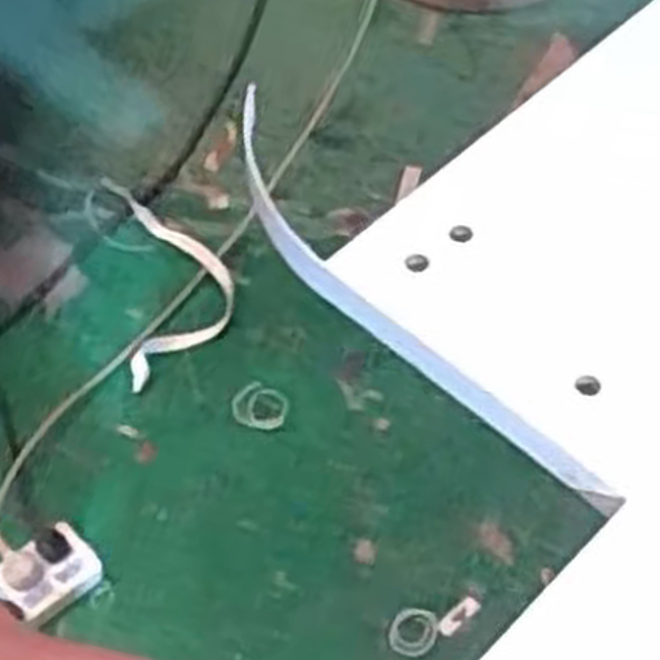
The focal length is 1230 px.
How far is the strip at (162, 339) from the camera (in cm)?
156.3
